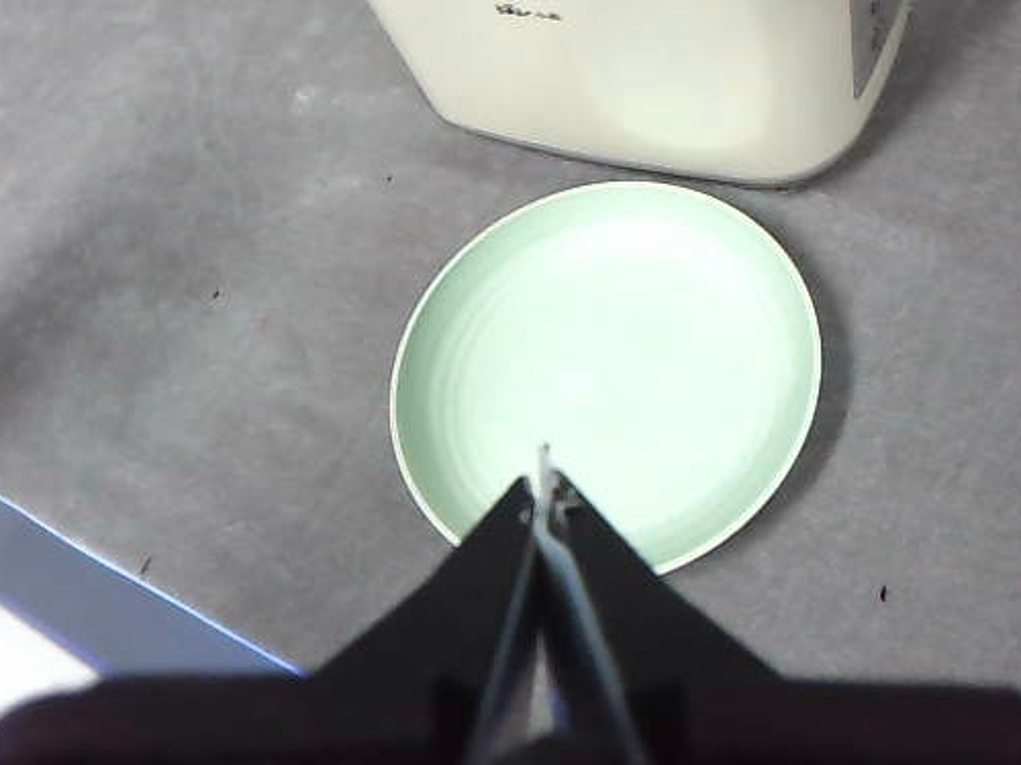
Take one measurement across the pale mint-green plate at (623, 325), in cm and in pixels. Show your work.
True size: about 19.3 cm
Edges: (401, 341), (816, 398)
Size in the image = sqrt((816 - 401)^2 + (398 - 341)^2) = 419 px
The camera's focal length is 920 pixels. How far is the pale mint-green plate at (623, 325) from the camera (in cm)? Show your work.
Depth = focal length * true size / size in the image = 920 * 19.3 / 419 = 42.4 cm
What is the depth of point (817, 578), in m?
0.366
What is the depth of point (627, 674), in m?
0.079
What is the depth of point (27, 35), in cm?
71.9
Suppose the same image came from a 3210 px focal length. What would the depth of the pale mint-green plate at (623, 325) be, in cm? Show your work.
Depth = focal length * true size / size in the image = 3210 * 19.3 / 419 = 147.9 cm
